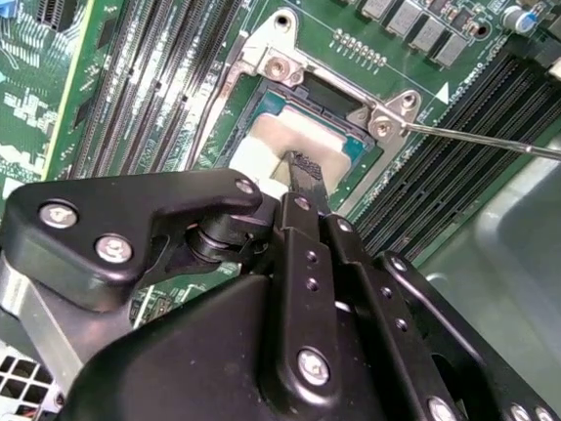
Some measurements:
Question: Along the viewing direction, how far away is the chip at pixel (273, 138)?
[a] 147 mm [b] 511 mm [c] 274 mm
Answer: [a]

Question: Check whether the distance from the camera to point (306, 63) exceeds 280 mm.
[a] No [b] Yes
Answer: [a]

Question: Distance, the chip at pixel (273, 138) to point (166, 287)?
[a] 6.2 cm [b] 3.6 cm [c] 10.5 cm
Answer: [c]

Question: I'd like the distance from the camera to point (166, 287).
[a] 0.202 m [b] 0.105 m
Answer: [a]

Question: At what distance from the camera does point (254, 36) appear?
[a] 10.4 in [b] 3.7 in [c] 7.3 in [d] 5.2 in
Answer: [d]

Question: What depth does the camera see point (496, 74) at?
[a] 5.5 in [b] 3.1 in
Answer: [a]

